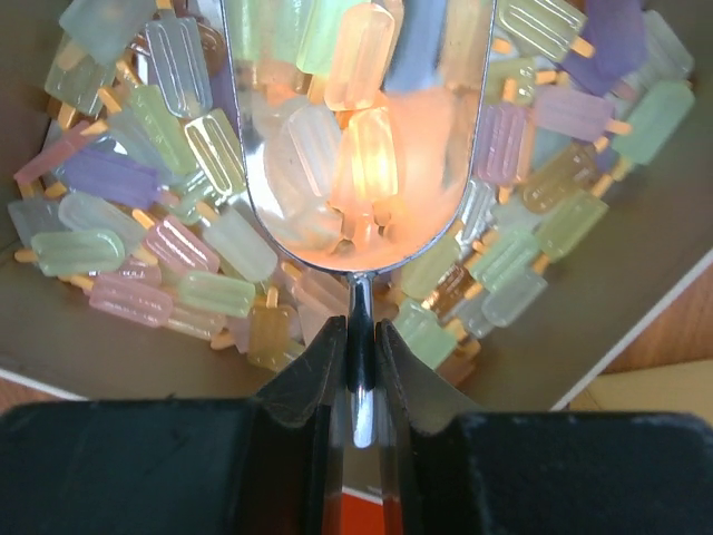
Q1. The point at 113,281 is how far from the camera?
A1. 157 millimetres.

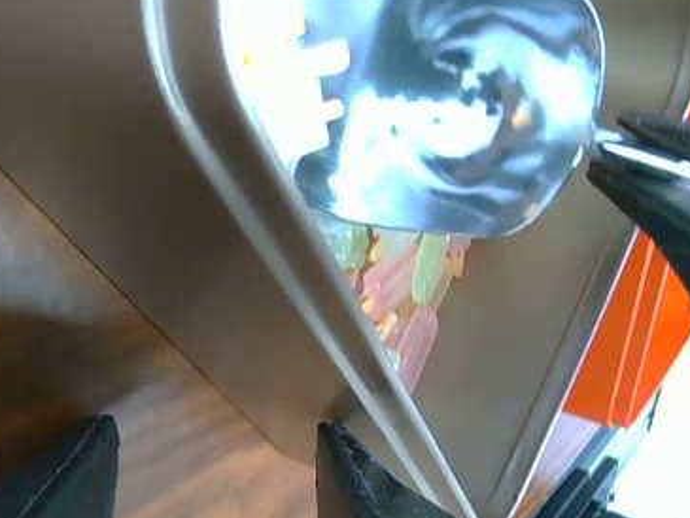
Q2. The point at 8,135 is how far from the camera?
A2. 100 millimetres.

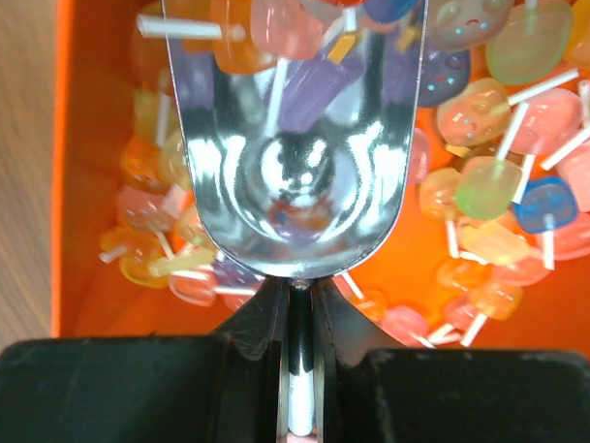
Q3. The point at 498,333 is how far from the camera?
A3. 178 millimetres.

